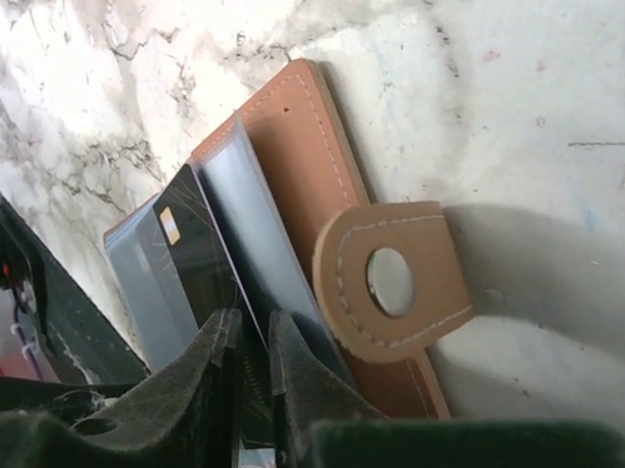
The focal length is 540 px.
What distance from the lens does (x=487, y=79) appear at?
0.09m

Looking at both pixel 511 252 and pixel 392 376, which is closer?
pixel 511 252

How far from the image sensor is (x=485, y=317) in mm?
104

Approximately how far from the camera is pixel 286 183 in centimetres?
13.1

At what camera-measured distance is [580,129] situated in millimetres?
84

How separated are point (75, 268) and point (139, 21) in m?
0.19

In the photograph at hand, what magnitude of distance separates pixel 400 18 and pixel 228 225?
6.8 cm

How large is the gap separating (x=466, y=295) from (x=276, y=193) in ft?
0.17

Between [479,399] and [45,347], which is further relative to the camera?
[45,347]

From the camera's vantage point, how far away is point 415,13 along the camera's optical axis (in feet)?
0.33

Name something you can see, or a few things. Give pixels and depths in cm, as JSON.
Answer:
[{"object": "card holder", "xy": [308, 162], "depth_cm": 12.4}, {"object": "bench", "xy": [555, 137], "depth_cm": 8.7}]

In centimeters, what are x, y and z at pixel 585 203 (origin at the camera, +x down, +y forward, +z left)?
(-0.5, 8.6, -4.1)

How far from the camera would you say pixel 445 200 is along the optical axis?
0.10 meters

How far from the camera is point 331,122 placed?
0.383 feet

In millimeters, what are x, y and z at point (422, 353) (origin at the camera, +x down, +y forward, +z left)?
(25, 116, -23)

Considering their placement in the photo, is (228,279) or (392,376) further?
(228,279)

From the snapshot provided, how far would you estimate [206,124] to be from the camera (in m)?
0.16

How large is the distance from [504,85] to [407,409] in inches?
2.79
